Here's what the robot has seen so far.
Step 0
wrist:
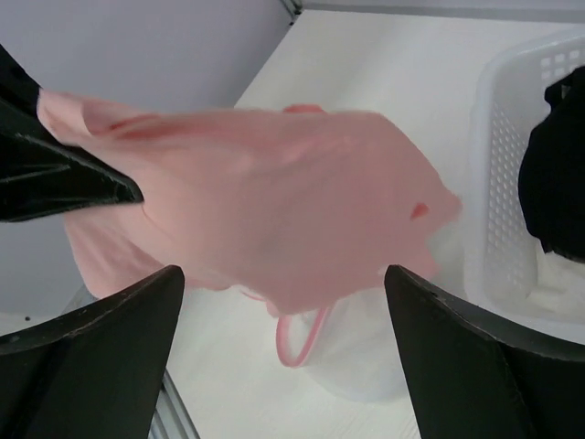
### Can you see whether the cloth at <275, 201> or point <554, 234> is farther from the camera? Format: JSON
{"result": "point <554, 234>"}

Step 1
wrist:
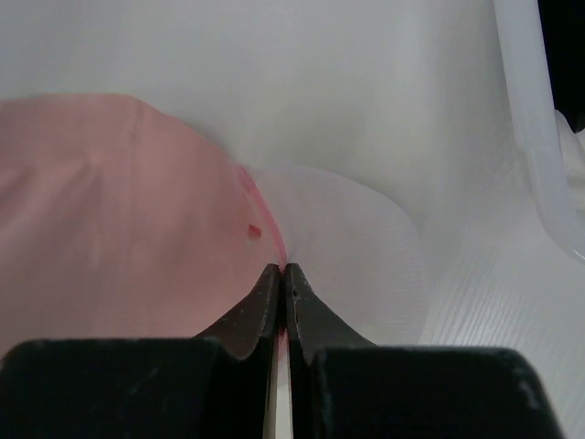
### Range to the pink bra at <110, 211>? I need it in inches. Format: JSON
{"result_in": 12.8}

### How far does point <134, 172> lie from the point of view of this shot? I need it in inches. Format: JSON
{"result_in": 12.7}

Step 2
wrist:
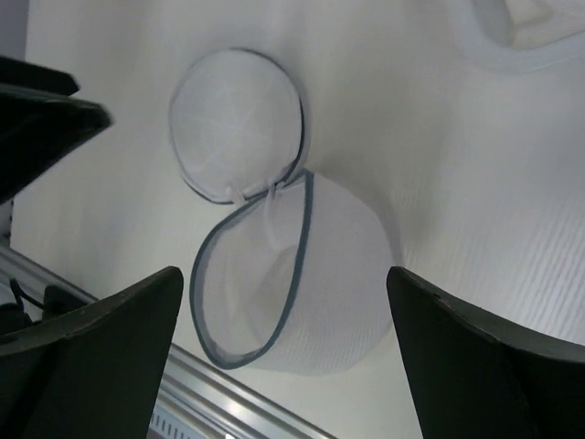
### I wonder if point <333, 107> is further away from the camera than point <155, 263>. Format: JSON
{"result": false}

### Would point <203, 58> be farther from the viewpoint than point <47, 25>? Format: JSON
{"result": false}

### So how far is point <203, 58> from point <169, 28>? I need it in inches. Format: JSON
{"result_in": 2.6}

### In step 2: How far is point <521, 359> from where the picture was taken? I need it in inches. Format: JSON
{"result_in": 2.5}

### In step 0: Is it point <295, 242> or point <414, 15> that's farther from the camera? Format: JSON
{"result": "point <414, 15>"}

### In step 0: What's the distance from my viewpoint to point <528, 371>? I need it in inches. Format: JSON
{"result_in": 2.4}

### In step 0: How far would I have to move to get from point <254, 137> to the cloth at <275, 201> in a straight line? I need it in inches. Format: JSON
{"result_in": 1.5}

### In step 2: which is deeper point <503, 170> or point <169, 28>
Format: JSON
{"result": "point <169, 28>"}

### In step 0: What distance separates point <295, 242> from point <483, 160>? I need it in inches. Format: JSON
{"result_in": 7.7}

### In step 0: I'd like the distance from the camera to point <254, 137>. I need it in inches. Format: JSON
{"result_in": 6.8}

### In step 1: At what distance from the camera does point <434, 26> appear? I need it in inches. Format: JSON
{"result_in": 10.9}

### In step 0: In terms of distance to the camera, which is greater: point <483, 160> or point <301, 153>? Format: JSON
{"result": "point <483, 160>"}

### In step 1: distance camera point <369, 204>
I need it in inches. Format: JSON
{"result_in": 11.0}

